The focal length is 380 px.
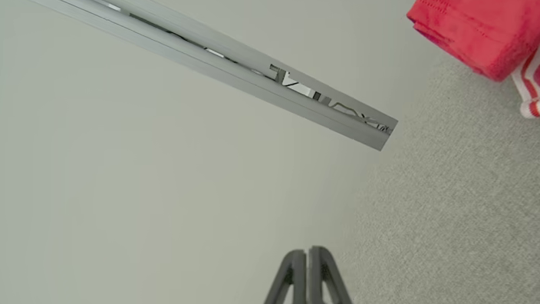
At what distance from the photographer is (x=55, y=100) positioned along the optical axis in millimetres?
728

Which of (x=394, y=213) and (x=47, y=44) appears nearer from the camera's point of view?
(x=394, y=213)

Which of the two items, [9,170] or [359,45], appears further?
[9,170]

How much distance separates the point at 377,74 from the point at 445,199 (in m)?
0.477

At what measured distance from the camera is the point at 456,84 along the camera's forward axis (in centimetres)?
31.8

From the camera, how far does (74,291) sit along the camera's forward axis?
885 mm

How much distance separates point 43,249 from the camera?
84.5 centimetres

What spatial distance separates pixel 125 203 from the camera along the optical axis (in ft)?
2.628

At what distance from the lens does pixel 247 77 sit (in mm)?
708

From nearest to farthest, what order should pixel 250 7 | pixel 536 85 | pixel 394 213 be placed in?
pixel 536 85, pixel 394 213, pixel 250 7

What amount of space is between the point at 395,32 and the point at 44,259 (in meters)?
0.859

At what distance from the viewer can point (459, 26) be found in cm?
22.9

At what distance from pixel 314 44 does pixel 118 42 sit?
327mm

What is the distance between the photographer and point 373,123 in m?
0.733

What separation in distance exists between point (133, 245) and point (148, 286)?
0.119m

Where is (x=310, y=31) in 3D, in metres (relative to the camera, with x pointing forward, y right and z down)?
(0.676, 0.069, -0.198)

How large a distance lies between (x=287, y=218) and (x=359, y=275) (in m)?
0.478

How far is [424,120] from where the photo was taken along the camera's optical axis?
35.0 centimetres

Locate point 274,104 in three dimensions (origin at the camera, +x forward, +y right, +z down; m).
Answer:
(0.720, 0.009, -0.083)

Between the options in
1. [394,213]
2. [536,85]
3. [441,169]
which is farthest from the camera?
[394,213]

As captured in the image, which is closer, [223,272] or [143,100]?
[143,100]

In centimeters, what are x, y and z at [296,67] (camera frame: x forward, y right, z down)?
(69.8, 4.8, -14.4)

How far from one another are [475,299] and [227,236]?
677 mm
